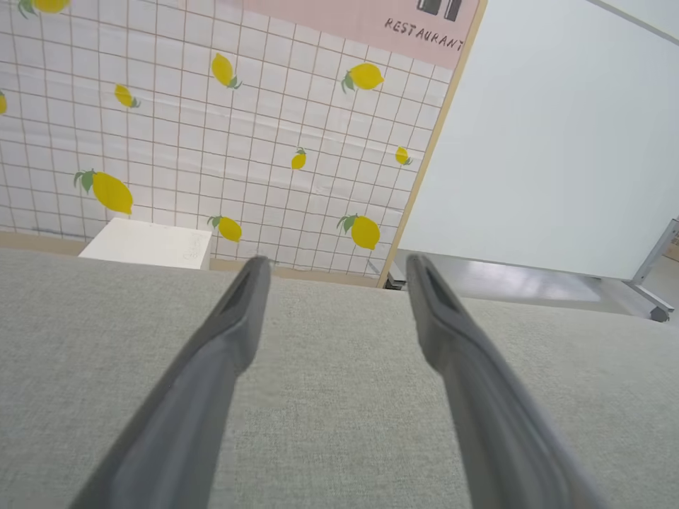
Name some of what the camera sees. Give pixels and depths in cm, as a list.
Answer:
- lemon-print tile wall (155, 128): 65.0 cm

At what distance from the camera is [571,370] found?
33.7cm

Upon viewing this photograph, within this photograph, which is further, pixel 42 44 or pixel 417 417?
pixel 42 44

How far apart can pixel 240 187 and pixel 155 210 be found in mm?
193

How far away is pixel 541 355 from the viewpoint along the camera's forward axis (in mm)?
346

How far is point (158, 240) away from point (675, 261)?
272.6cm

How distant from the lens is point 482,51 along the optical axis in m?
0.847

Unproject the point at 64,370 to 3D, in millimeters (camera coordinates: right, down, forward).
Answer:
(-163, 69, 196)

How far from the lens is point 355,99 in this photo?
2.266 feet

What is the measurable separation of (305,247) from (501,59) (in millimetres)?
681

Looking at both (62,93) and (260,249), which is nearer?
(62,93)

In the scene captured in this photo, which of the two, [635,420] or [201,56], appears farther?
[201,56]

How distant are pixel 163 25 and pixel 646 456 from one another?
2.709 ft

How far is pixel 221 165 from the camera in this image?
710 millimetres

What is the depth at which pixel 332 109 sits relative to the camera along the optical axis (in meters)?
0.692

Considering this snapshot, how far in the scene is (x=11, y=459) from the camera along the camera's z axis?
15.2 cm

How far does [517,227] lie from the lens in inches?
45.14

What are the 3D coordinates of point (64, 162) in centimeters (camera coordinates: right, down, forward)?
(-54.8, -18.3, 64.9)
